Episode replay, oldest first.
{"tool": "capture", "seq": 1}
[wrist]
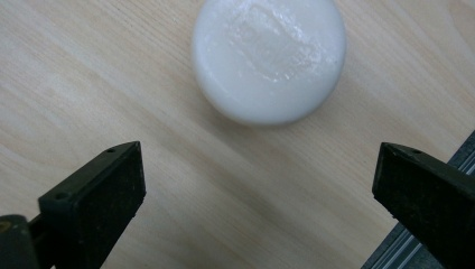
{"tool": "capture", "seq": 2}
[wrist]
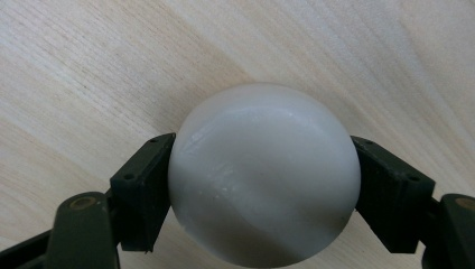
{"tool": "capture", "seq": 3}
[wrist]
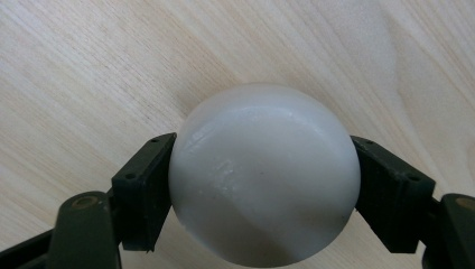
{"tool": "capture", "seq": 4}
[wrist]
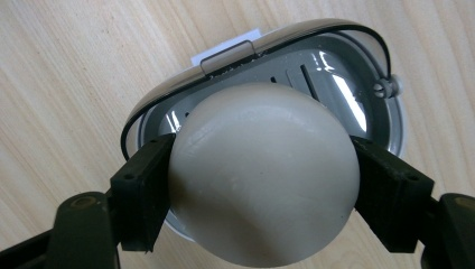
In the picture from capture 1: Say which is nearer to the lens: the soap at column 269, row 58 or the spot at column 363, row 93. soap at column 269, row 58
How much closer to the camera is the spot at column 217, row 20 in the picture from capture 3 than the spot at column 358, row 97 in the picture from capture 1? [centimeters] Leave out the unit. 2.0
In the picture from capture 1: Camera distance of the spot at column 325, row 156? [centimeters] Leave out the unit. 13.9
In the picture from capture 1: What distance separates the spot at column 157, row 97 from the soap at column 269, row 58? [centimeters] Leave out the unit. 6.8
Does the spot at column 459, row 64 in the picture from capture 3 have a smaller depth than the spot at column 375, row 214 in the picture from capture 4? no
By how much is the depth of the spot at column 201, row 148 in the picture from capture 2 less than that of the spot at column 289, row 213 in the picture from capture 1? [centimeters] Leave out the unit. 7.0
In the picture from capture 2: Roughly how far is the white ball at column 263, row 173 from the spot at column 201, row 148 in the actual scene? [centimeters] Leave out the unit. 2.0
